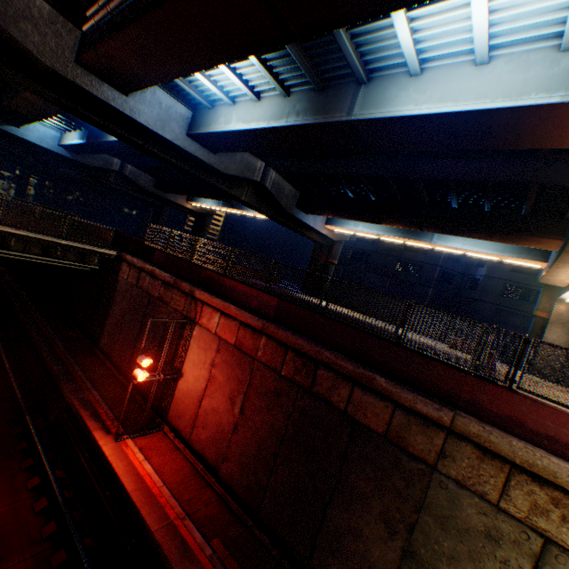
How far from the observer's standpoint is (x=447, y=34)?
760 cm

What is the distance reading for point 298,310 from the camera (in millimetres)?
9719

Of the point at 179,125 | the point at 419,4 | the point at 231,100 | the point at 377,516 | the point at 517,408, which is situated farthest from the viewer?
the point at 179,125

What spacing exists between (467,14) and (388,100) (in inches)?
102

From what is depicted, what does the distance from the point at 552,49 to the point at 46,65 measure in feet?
55.2

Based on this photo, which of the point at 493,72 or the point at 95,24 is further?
the point at 95,24

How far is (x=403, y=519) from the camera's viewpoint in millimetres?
6891

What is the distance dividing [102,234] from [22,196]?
8607cm

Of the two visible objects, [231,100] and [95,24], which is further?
[231,100]

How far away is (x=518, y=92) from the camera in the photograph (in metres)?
7.19

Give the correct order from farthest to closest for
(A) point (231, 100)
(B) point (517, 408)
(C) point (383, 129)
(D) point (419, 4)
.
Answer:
1. (A) point (231, 100)
2. (C) point (383, 129)
3. (B) point (517, 408)
4. (D) point (419, 4)

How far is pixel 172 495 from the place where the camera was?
9375 millimetres

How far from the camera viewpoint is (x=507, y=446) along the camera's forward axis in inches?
230

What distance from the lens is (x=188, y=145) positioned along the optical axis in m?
16.5

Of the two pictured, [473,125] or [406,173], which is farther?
[406,173]

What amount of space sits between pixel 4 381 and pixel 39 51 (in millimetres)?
14675

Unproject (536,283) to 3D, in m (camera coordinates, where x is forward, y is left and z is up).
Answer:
(31.02, -27.48, 0.15)

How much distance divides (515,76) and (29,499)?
61.3 ft

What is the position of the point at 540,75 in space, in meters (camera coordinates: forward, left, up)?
(6.98, -6.28, 5.14)

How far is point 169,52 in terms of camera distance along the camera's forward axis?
9.38 meters

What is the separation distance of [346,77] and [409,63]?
8.36 ft

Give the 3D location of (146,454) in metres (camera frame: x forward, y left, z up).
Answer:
(10.77, 5.23, -6.44)

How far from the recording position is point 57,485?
371 inches
